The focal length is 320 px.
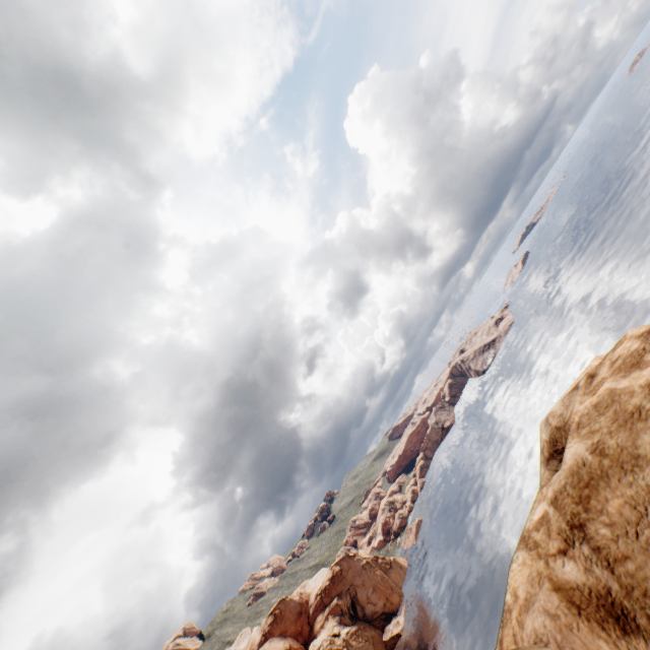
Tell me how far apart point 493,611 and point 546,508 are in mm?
68638

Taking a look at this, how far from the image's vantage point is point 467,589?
6162 cm

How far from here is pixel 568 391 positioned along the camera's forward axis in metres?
4.79

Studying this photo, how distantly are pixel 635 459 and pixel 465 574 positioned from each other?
3279 inches

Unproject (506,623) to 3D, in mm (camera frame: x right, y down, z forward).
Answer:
(1993, 3276, 3572)

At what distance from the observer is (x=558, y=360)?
262ft

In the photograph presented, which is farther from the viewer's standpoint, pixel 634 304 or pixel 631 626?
pixel 634 304

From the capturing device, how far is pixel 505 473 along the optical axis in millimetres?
73062

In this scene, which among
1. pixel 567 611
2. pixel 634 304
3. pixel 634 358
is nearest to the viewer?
pixel 567 611

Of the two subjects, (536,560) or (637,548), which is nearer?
(637,548)

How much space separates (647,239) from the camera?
233ft

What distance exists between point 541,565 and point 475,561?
80366 millimetres

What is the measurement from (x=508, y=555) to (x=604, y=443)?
70.9m

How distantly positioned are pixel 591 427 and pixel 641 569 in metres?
1.33

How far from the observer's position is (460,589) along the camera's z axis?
6400cm

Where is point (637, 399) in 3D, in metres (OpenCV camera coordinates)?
(2.95, 0.71, 3.07)

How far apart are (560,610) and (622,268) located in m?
98.6

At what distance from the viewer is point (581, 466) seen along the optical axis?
11.2 ft

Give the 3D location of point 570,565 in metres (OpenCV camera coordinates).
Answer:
(2.34, 2.29, 3.10)

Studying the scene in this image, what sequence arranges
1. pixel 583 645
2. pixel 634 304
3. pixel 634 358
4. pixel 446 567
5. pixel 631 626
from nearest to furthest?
pixel 631 626 → pixel 583 645 → pixel 634 358 → pixel 634 304 → pixel 446 567

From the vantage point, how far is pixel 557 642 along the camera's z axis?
2.83m

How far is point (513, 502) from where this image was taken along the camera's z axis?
208 ft

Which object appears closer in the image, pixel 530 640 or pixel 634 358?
pixel 530 640
